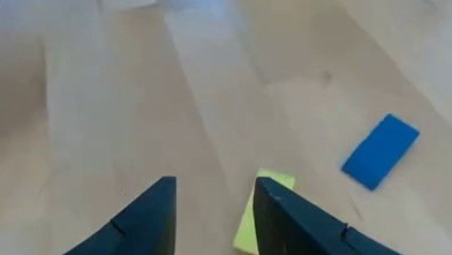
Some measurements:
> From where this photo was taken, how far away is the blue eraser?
The camera is 20.4 centimeters from the blue eraser.
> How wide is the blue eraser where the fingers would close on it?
I'd say 2.0 centimeters.
